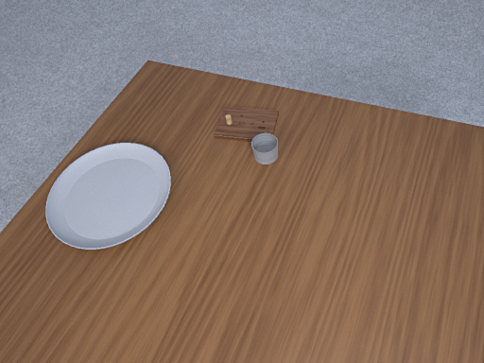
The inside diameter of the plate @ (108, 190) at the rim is 23.1cm.
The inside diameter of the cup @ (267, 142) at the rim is 4.6cm.
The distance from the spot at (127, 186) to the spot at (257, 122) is 28.4cm.
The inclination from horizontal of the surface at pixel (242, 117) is 1 deg.
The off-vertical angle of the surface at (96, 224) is 90 deg.
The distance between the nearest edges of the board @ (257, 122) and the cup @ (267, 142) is 0.6cm.
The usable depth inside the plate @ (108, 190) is 1.6cm.
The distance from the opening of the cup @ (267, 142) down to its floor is 2.9cm.
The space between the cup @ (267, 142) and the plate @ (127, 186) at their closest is 15.9cm.
